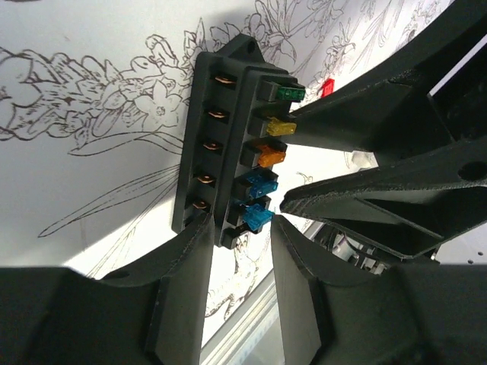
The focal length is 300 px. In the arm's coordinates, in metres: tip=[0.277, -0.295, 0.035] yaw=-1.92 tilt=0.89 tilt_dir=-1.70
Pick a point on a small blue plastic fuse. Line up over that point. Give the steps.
Small blue plastic fuse: at (257, 216)
Going straight down, the gripper lands at: (231, 219)
Gap right in the image ~ 0.009 m
Gap up in the image ~ 0.002 m
Image right, in the arm's axes = (cos(yaw), sin(yaw)) = (cos(-1.92), sin(-1.92)) = (-0.342, -0.940)
Image up, in the arm's axes = (-sin(yaw), cos(yaw)) = (0.940, -0.342)
Move = gap right * image right + gap up * image up = 0.009 * (-0.342, -0.940) + 0.002 * (0.940, -0.342) = (-0.001, -0.009) m
Goal = tip + move = (0.277, -0.295) + (-0.001, -0.009) = (0.276, -0.304) m
Length of the move = sqrt((-0.001)**2 + (-0.009)**2) = 0.009 m
Lined up already (within 0.02 m)? 0.009 < 0.02, so yes
